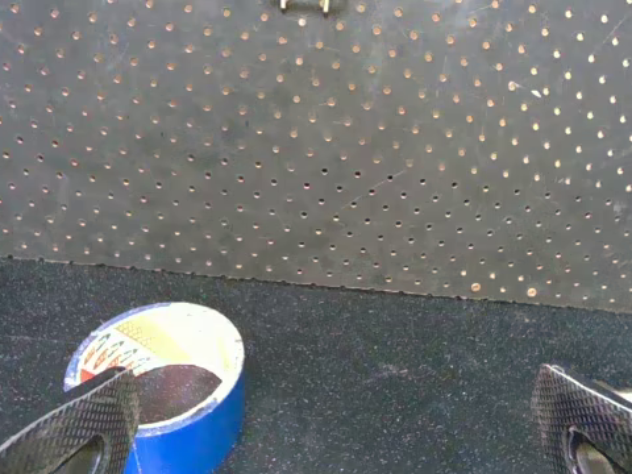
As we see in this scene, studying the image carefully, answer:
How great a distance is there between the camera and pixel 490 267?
0.364m

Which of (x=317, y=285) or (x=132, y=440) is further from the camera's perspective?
(x=317, y=285)

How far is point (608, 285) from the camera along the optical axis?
36.7 cm

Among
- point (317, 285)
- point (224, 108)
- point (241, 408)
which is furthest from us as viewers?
point (317, 285)

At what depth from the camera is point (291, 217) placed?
35.5 centimetres

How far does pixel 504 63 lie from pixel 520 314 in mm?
208

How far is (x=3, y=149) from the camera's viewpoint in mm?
346

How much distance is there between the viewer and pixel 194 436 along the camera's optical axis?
21.1 centimetres

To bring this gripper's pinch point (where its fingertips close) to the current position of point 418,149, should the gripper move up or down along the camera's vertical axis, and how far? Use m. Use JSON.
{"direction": "up", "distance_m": 0.098}

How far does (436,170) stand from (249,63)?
159 mm

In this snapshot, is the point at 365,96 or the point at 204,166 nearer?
the point at 365,96

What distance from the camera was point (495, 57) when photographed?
295mm

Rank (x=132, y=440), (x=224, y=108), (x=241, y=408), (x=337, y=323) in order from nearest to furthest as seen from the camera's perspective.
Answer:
1. (x=132, y=440)
2. (x=241, y=408)
3. (x=224, y=108)
4. (x=337, y=323)

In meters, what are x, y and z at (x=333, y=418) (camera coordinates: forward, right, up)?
(0.267, 0.011, -0.113)

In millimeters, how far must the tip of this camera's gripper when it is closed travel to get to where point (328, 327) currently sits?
242

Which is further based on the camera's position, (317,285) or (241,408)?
(317,285)

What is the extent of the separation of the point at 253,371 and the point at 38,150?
24.0 cm

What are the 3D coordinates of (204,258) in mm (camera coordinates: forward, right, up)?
(377, -95, -19)

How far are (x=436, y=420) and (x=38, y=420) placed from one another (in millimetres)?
248

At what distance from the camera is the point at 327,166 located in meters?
0.335

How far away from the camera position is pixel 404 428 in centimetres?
26.4

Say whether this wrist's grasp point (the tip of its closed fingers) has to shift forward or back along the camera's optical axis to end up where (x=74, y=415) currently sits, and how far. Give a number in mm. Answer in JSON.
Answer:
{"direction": "back", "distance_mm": 23}

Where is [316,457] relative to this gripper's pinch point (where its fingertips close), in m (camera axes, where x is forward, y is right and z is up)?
(0.145, -0.005, -0.094)

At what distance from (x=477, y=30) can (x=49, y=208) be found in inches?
14.09

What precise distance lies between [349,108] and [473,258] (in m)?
0.164

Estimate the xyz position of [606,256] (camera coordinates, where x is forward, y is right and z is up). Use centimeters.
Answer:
(35.5, 24.9, -1.6)

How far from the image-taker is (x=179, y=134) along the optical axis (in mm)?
332
